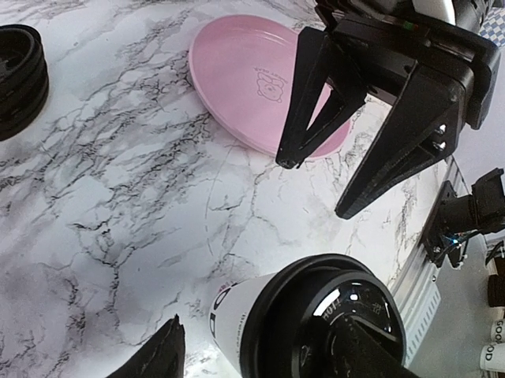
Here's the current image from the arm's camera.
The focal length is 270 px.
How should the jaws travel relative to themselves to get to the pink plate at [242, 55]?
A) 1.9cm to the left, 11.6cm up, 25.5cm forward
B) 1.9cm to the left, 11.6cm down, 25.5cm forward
A)
